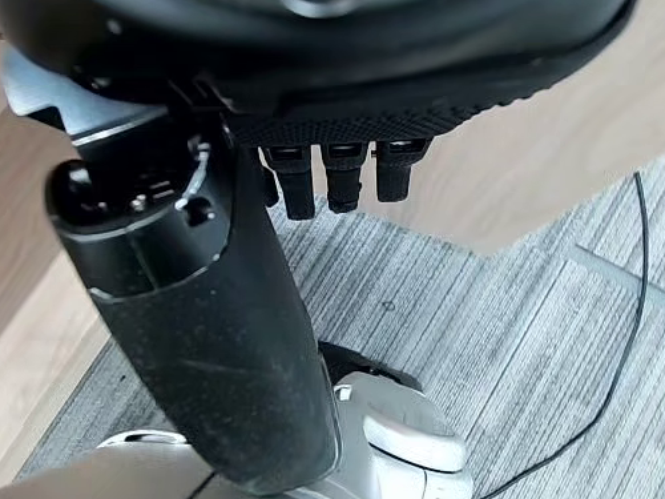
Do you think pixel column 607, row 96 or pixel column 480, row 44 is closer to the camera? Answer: Pixel column 480, row 44
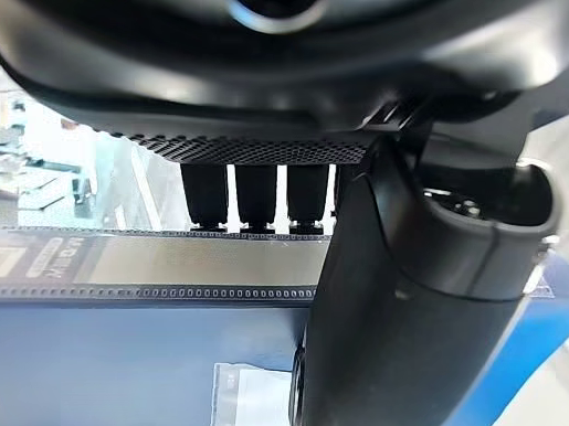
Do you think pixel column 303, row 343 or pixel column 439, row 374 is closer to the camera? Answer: Pixel column 439, row 374
